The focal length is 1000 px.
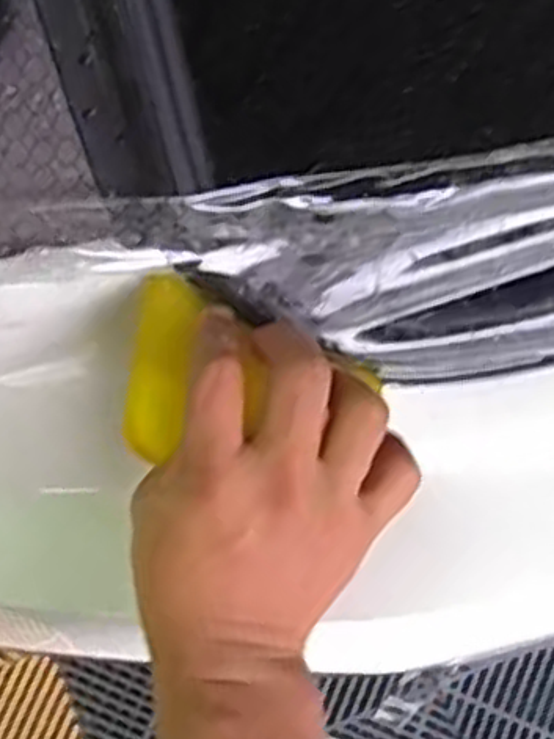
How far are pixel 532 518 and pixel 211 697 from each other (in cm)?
19.0

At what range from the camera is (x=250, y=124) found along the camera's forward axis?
0.46m

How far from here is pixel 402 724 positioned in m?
1.09

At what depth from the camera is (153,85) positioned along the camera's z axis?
12.87 inches

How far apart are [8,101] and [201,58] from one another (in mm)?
154

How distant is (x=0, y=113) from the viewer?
13.22 inches

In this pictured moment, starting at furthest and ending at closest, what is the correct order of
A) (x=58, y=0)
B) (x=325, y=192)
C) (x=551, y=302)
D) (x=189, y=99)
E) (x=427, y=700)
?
(x=427, y=700)
(x=551, y=302)
(x=325, y=192)
(x=189, y=99)
(x=58, y=0)

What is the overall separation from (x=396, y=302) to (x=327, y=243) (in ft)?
0.15

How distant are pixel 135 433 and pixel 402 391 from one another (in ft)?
0.45

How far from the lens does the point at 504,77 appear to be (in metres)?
0.46

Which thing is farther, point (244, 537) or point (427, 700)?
point (427, 700)

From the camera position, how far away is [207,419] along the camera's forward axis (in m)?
0.35

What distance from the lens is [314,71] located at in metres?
0.47

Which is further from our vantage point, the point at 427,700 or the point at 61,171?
the point at 427,700

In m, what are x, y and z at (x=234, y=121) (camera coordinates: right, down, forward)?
(-0.020, -0.112, 0.462)

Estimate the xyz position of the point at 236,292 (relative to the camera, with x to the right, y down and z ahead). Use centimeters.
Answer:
(-1.6, -2.9, 38.5)

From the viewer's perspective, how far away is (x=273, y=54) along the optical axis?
47.2 cm

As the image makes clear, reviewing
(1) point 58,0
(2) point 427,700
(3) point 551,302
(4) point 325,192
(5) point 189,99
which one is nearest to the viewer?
(1) point 58,0

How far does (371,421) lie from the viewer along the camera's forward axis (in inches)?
14.74

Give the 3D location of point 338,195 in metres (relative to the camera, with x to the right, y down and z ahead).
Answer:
(0.022, -0.065, 0.382)

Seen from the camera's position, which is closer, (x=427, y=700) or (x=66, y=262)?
(x=66, y=262)

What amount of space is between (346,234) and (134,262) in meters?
0.08

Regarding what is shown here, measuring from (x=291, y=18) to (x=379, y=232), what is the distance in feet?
0.47
